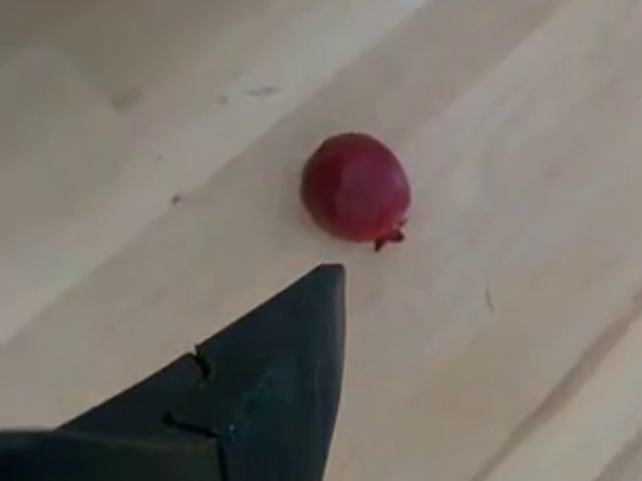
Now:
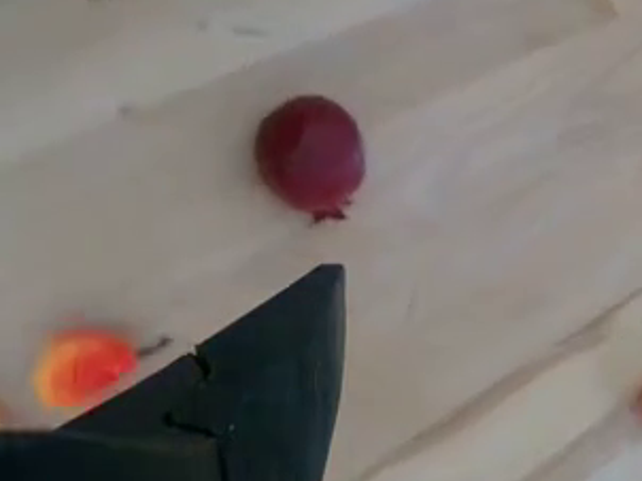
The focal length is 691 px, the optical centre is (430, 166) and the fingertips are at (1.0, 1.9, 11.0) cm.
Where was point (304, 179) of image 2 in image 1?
[355, 212]
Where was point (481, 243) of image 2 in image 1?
[537, 224]
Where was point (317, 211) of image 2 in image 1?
[377, 238]
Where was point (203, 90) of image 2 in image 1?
[240, 159]
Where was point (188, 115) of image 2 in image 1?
[233, 187]
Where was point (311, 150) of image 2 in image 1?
[354, 184]
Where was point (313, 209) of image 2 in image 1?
[373, 237]
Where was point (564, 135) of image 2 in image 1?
[587, 97]
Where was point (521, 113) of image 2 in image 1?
[541, 89]
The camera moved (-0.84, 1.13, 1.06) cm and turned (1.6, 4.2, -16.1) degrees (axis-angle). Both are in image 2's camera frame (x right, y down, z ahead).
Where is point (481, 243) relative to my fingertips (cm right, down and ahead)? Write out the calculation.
Same point in image 1: (537, 224)
Lens distortion: small
Without the rotation = (537, 224) rotated by (-1.6, -4.2, 16.1) degrees = (464, 263)
Disparity in y = 263 - 243 = 20 px
Pixels from centre = 263 - 166 = 97 px
Depth = (focal length * move down - pixels from centre * move ahead) / disparity = (691 * 1.13 - 97 * 1.06) / 20 = (780.83 - 102.82) / 20 = 678.01 / 20 = 33.9 cm
Right of the camera = (x - centre x) * depth / focal length = (481 - 430) * 33.9 / 691 = 2.5 cm
Down from the camera = (y - centre y) * depth / focal length = (243 - 166) * 33.9 / 691 = 3.8 cm
Offset = (right, down, depth) - fingertips = (2.5, 3.8, 33.9) - (1.0, 1.9, 11.0) = (1.5, 1.9, 22.9) cm
Between the fingers? no
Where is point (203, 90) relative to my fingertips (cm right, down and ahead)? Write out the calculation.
Same point in image 1: (240, 159)
Lens distortion: small
Without the rotation = (240, 159) rotated by (-1.6, -4.2, 16.1) degrees = (192, 117)
Disparity in y = 117 - 90 = 27 px
Pixels from centre = 117 - 166 = -49 px
Depth = (focal length * move down - pixels from centre * move ahead) / disparity = (691 * 1.13 - (-49) * 1.06) / 27 = (780.83 - (-51.94)) / 27 = 832.77 / 27 = 30.8 cm
Right of the camera = (x - centre x) * depth / focal length = (203 - 430) * 30.8 / 691 = -10.1 cm
Down from the camera = (y - centre y) * depth / focal length = (90 - 166) * 30.8 / 691 = -3.4 cm
Offset = (right, down, depth) - fingertips = (-10.1, -3.4, 30.8) - (1.0, 1.9, 11.0) = (-11.1, -5.3, 19.8) cm
Between the fingers? no
